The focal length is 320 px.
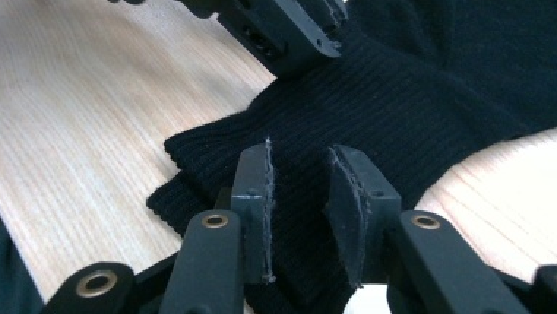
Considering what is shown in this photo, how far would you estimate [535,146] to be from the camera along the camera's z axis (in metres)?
0.142

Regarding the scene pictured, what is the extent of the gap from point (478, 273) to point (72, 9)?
197 millimetres

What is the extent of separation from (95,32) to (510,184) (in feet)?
0.659

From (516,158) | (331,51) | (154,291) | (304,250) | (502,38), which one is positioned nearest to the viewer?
(154,291)

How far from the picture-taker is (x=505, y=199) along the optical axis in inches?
5.14

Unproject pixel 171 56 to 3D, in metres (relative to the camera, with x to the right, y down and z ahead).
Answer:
(-0.051, -0.048, 0.149)

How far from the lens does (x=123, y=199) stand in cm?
11.9

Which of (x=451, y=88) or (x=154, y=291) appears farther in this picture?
(x=451, y=88)

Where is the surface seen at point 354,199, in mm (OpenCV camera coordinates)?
(18, 10, 76)

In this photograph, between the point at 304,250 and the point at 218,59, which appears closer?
the point at 304,250

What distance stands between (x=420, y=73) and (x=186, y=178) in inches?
3.93

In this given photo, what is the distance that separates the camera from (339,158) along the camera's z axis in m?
0.090

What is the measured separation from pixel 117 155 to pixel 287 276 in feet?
0.276

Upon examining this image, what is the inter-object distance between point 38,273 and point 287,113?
10.2 centimetres

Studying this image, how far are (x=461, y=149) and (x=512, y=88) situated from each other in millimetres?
54

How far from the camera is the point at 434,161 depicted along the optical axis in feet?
0.365

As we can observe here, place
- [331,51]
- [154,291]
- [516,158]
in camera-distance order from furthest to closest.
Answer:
[516,158] → [331,51] → [154,291]

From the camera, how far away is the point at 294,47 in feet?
0.360

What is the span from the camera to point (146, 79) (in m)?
0.142

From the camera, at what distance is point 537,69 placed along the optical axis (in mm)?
153

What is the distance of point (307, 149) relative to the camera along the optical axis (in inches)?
4.18

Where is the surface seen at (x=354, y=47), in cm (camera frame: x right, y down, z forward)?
(3.0, -4.3, 12.3)

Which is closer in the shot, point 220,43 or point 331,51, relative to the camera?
point 331,51
